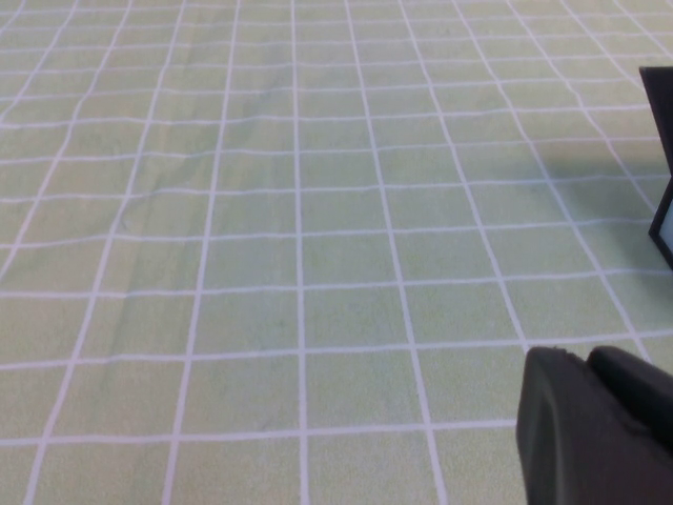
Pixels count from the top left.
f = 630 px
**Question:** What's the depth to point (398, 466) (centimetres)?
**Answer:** 24.5 cm

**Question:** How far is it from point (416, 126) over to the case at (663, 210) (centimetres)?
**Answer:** 16.9 cm

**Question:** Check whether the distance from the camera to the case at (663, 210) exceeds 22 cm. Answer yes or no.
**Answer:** Yes

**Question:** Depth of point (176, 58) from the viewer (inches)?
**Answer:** 21.1 in

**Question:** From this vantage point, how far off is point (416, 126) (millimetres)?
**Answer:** 436 mm

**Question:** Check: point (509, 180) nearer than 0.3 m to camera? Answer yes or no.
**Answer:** No

